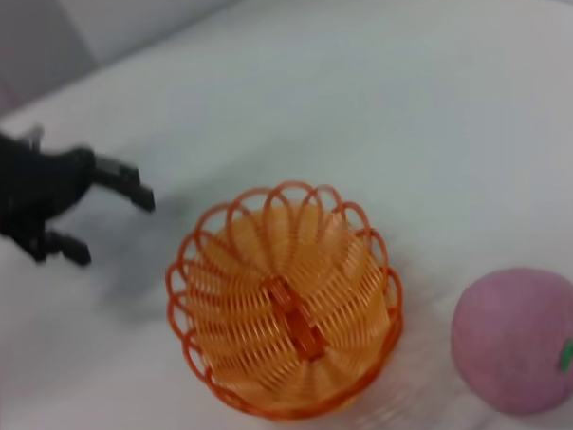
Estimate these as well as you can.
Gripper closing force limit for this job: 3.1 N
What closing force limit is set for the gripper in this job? 3.1 N
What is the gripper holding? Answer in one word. Nothing
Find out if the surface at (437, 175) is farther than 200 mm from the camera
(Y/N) Y
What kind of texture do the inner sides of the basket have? They have a woven, wicker-like texture.
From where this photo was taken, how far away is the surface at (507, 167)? approx. 395 mm
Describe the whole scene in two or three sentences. An orange woven basket with a looped rim sits on a white surface, with a small red-orange object inside it. To the right is a round pinkish-purple object with a bit of green on it. A dark gripper reaches in from the left edge.
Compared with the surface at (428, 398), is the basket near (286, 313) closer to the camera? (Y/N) N
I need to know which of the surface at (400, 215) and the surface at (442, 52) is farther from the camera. the surface at (442, 52)
